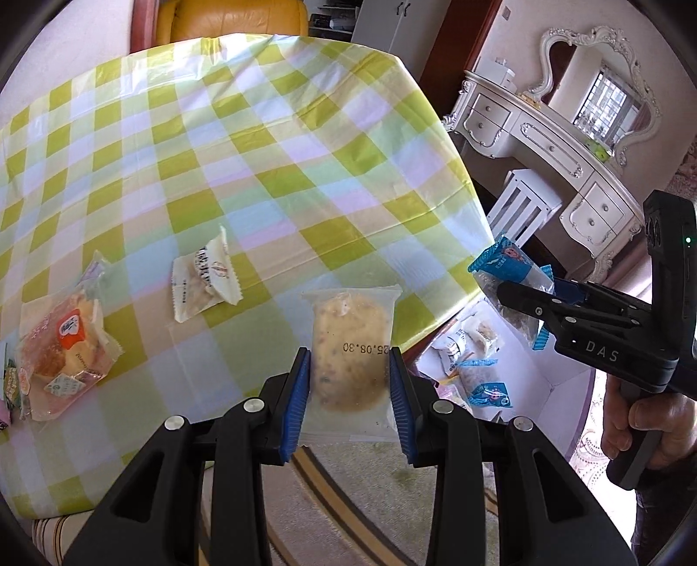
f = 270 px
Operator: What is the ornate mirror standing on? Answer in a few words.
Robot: On the white dressing table.
Operator: Find the distance between the white wrapped snack at 204,278 and the camera. Give it in m. Reply in plain English.
Robot: Looks like 0.163 m.
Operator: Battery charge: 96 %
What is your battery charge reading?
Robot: My battery charge is 96 %.
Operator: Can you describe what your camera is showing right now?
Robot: A gripper holds a clear-wrapped pale snack near a table with a checked cloth and other packets, while a second hand-held gripper holds a blue packet over a bin, with a white dressing table behind.
Operator: Please verify whether the lens is less than 2 m from the white dresser at 544,144.
Robot: yes
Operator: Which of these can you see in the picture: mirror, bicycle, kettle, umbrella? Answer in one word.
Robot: Mirror
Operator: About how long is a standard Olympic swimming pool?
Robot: An Olympic swimming pool is 50 metres long.
Operator: What's the depth to the spot at pixel 353,350 in m? Reply in plain English.
Robot: 0.114 m, roughly.
